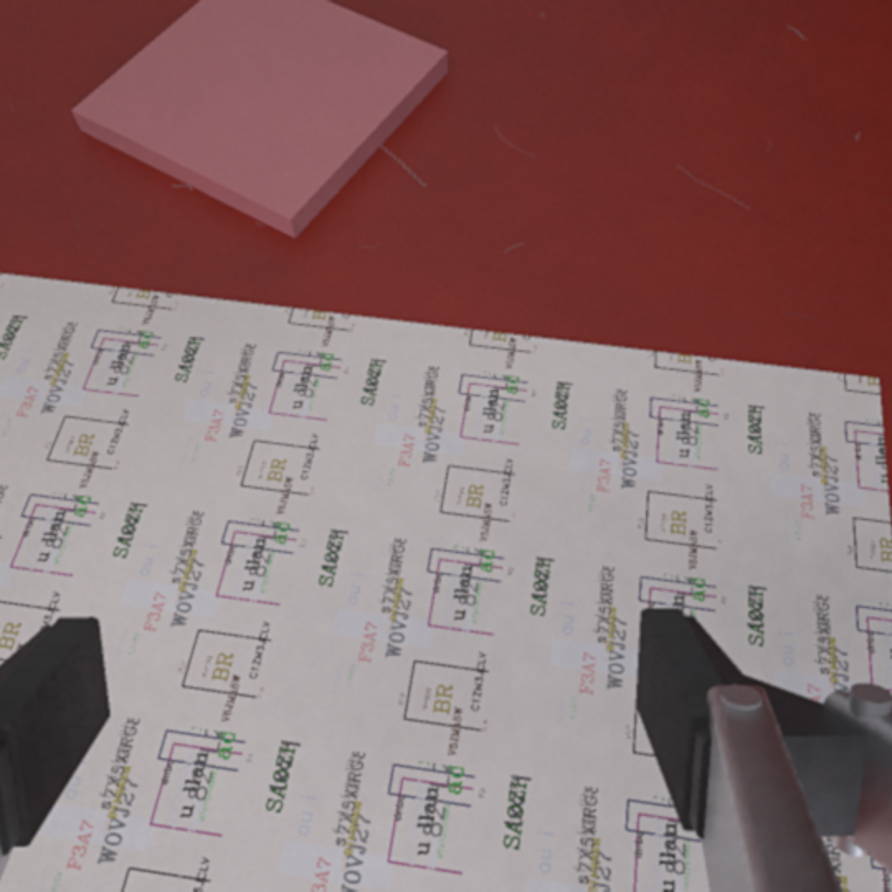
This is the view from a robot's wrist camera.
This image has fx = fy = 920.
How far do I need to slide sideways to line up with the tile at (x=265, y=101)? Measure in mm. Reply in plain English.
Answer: To be in line with the tile at (x=265, y=101), the fingertips should slide 50 mm left.
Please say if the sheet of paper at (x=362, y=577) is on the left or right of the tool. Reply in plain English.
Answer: To reach the sheet of paper at (x=362, y=577), the hand has to go left.
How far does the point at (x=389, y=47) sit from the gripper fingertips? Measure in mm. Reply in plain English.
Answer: The gap from the gripper tips to the point at (x=389, y=47) is around 265 mm.
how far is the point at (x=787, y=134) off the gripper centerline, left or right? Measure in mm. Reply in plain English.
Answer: Lining my fingers up with the point at (x=787, y=134) takes a sideways move of 132 mm right.
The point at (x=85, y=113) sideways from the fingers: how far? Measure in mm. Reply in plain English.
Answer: The sideways correction needed to align the end effector with the point at (x=85, y=113) is 111 mm left.
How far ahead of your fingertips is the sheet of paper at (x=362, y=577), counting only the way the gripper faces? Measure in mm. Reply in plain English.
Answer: The forward offset of the sheet of paper at (x=362, y=577) from the gripper's fingertips along the gripper's pointing direction is 107 mm.
